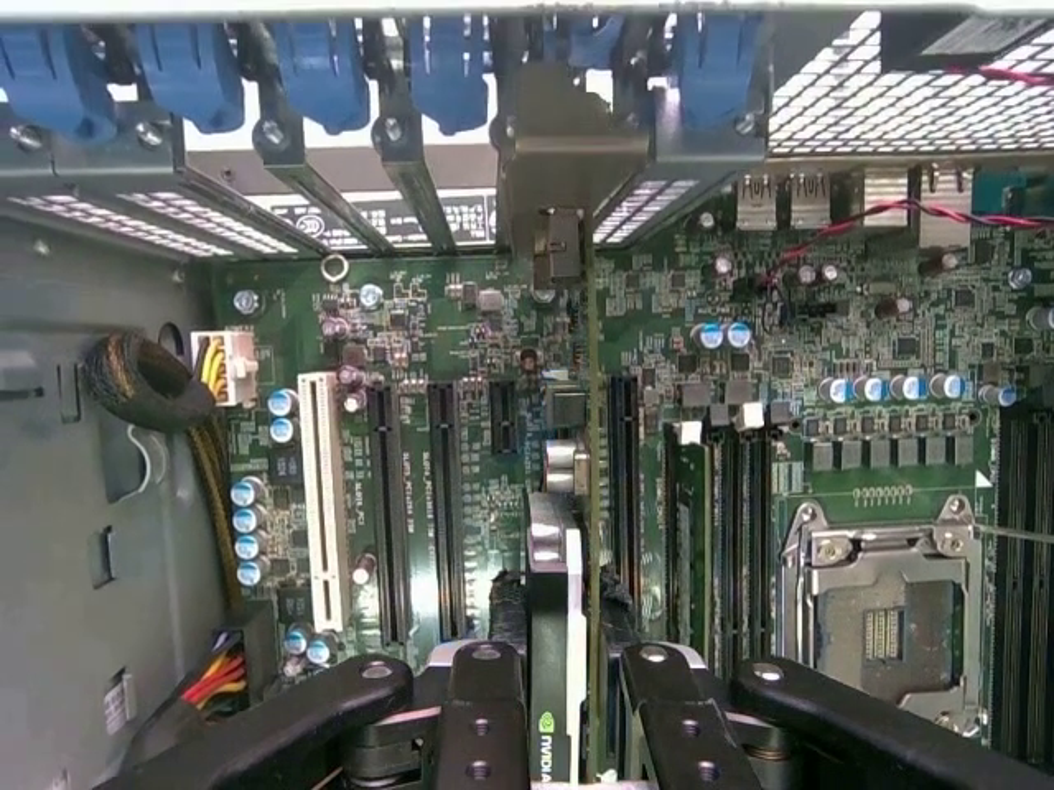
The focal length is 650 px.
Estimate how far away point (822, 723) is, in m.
0.087
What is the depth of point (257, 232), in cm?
17.1
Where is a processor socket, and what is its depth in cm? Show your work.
Location: (883, 626)
Opposite edges: (782, 612), (980, 615)
Size in pixels = sqrt((980 - 782)^2 + (615 - 612)^2) = 198 px
Physical size: about 7.6 cm
Depth = focal length * physical size / size in pixels = 650 * 7.6 / 198 = 24.9 cm
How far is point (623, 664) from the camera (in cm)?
10.6
